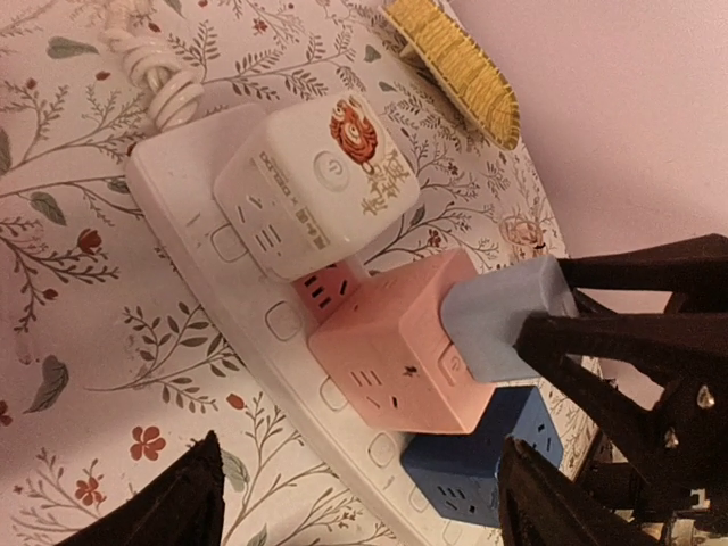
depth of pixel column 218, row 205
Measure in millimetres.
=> 160 millimetres
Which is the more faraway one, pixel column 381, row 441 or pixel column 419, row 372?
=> pixel column 381, row 441
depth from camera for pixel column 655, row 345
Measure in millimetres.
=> 83 millimetres
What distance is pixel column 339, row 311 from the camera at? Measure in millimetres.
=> 179 millimetres
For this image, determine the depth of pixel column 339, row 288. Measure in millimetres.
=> 191 millimetres
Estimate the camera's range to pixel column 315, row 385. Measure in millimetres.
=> 169 millimetres
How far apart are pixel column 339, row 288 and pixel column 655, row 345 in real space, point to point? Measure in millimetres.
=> 142 millimetres
